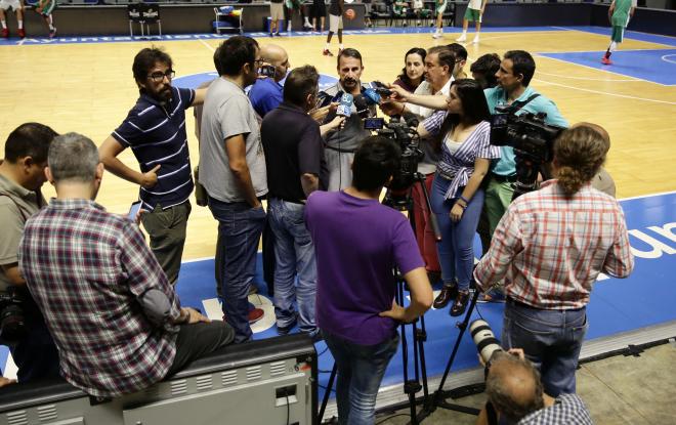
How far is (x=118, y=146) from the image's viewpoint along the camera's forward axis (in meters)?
3.48

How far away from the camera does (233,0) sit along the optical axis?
19.1 m

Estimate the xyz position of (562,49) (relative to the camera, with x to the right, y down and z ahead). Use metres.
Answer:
(6.31, -4.57, 16.41)

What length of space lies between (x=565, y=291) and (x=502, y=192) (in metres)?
1.61

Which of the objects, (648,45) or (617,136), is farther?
(648,45)

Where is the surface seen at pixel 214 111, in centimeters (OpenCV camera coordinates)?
(-71, -59, 338)

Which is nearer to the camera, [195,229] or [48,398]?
[48,398]

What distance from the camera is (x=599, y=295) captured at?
4750 millimetres

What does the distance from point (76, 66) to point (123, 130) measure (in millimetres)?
10658

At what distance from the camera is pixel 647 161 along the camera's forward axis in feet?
25.6

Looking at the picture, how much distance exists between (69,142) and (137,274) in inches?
21.9

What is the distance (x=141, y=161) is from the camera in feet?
11.9

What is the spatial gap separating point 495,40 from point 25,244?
17.8 metres

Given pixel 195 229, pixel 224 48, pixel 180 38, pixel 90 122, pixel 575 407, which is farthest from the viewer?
pixel 180 38

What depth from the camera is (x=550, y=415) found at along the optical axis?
218 cm

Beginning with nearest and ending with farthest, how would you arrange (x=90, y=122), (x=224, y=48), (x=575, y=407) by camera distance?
(x=575, y=407)
(x=224, y=48)
(x=90, y=122)

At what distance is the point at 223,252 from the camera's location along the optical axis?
13.6 feet

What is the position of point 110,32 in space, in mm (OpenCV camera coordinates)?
(-6840, -5410, 17531)

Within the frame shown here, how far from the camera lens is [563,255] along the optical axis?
101 inches

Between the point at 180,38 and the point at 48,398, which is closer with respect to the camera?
the point at 48,398

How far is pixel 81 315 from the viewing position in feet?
7.35

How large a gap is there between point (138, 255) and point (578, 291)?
6.30ft

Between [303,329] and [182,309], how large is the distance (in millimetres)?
1520
